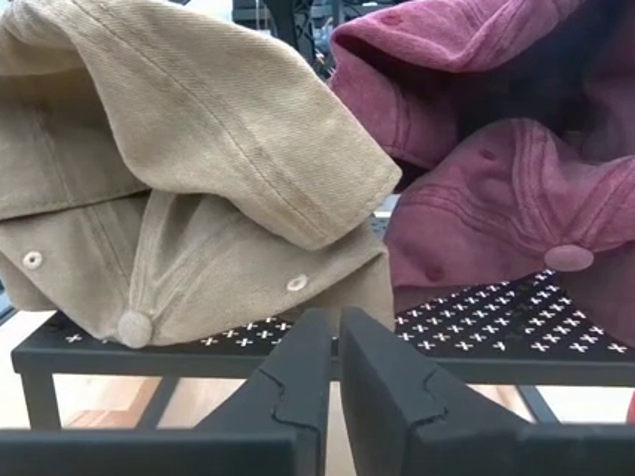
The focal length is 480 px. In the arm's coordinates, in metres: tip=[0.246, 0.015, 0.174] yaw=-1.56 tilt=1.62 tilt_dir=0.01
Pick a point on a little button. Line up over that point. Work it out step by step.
Little button: pixel (570, 257)
Going straight down, the gripper lands: below the image
Offset right in the image ≈ 0.122 m
Offset up in the image ≈ 0.119 m
Image right, in the arm's axes = (cos(yaw), sin(yaw)) = (cos(-1.56), sin(-1.56)) = (0.011, -1.000)
Image up, in the arm's axes = (-sin(yaw), cos(yaw)) = (1.000, 0.011)
Move = offset right · image right + offset up · image up = 0.122 · (0.011, -1.000) + 0.119 · (1.000, 0.011) = (0.120, -0.121) m
Target = tip + move = (0.246, 0.015) + (0.120, -0.121) = (0.366, -0.106) m
Length of the move = √(0.120² + (-0.121)²) = 0.170 m
Lined up already (within 0.02 m)? 0.170 ≥ 0.02, so no
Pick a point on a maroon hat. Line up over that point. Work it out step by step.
Maroon hat: pixel (564, 97)
Going straight down, the gripper lands: below the image
Offset right in the image ≈ 0.140 m
Offset up in the image ≈ 0.179 m
Image right, in the arm's axes = (cos(yaw), sin(yaw)) = (cos(-1.56), sin(-1.56)) = (0.011, -1.000)
Image up, in the arm's axes = (-sin(yaw), cos(yaw)) = (1.000, 0.011)
Move = offset right · image right + offset up · image up = 0.140 · (0.011, -1.000) + 0.179 · (1.000, 0.011) = (0.181, -0.138) m
Target = tip + move = (0.246, 0.015) + (0.181, -0.138) = (0.427, -0.123) m
Length of the move = √(0.181² + (-0.138)²) = 0.228 m
Lined up already (within 0.02 m)? 0.228 ≥ 0.02, so no
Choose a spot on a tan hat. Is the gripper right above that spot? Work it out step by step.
Tan hat: pixel (185, 176)
Going straight down, the gripper lands: below the image
Offset right in the image ≈ -0.052 m
Offset up in the image ≈ 0.090 m
Image right, in the arm's axes = (cos(yaw), sin(yaw)) = (cos(-1.56), sin(-1.56)) = (0.011, -1.000)
Image up, in the arm's axes = (-sin(yaw), cos(yaw)) = (1.000, 0.011)
Move = offset right · image right + offset up · image up = -0.052 · (0.011, -1.000) + 0.090 · (1.000, 0.011) = (0.089, 0.053) m
Target = tip + move = (0.246, 0.015) + (0.089, 0.053) = (0.335, 0.068) m
Length of the move = √(0.089² + 0.053²) = 0.104 m
Lined up (within 0.02 m)? 0.104 ≥ 0.02, so no
